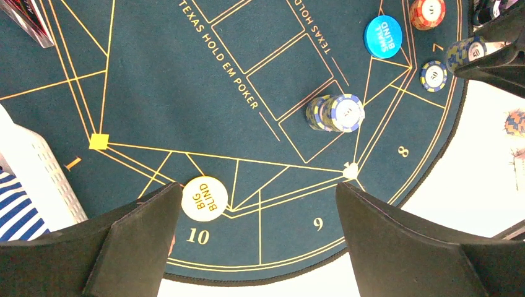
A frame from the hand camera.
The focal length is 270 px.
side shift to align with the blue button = right by 147 millimeters
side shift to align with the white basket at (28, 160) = left by 151 millimeters
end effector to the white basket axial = 24 millimeters
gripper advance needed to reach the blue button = 234 millimeters
